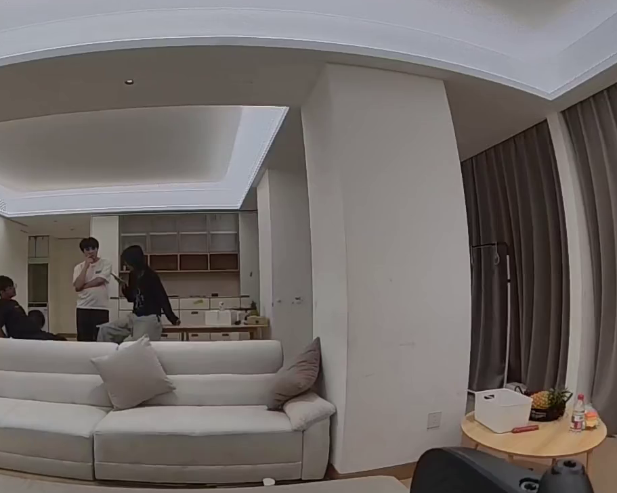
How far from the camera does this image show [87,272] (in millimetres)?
3866

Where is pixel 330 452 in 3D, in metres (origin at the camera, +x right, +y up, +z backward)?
(0.180, -1.131, -1.987)

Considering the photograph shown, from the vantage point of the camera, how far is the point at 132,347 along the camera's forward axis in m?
2.25

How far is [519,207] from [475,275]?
0.86 m

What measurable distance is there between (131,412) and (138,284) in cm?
191.5

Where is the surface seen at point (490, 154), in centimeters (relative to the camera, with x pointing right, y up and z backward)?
(188.1, 91.8, -368.7)

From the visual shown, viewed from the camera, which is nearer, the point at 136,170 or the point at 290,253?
the point at 290,253

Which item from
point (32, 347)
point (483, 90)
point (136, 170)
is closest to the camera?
point (32, 347)

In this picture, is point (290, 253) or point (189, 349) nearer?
point (189, 349)

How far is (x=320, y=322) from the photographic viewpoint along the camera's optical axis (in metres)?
2.35

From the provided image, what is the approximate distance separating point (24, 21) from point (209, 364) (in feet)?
8.05

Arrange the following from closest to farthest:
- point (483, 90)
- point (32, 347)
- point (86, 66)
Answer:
1. point (86, 66)
2. point (32, 347)
3. point (483, 90)

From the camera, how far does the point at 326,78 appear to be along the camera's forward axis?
7.036ft

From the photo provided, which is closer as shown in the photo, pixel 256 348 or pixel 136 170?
pixel 256 348

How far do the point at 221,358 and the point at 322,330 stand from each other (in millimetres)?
724

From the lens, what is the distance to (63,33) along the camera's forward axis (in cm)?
158.5

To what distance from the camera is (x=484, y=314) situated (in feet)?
11.99

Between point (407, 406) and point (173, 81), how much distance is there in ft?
7.55

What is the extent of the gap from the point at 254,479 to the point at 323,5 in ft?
8.71

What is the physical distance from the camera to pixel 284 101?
2565mm

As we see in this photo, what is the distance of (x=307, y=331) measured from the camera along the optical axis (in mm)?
3971

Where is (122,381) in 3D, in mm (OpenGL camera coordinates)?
(-1115, -848, -2085)

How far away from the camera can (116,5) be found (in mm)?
1638
